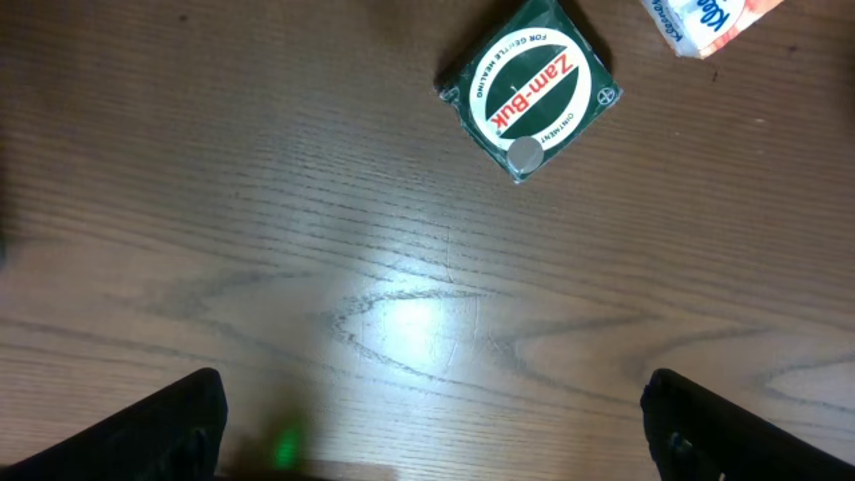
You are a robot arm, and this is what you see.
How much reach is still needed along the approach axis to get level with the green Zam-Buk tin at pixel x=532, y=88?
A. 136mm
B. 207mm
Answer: A
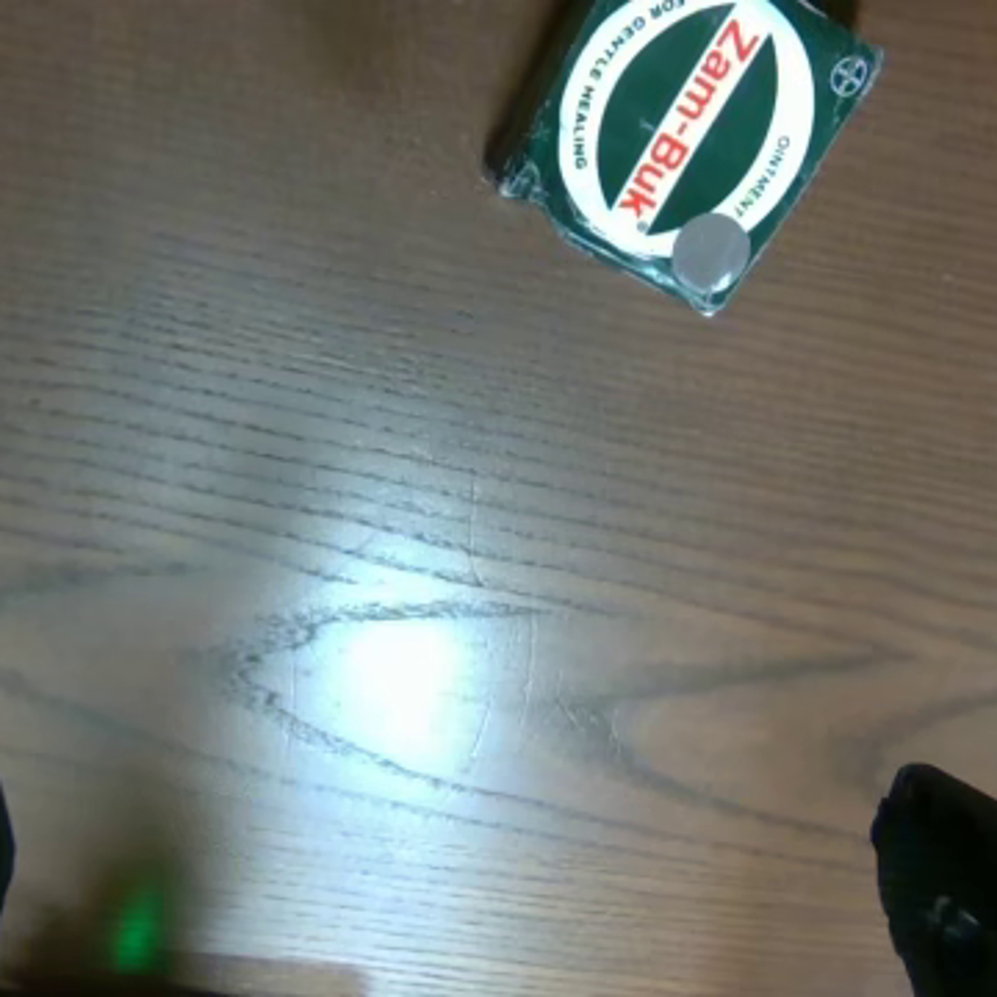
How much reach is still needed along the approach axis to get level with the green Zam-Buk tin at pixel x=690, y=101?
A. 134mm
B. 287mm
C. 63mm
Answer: A
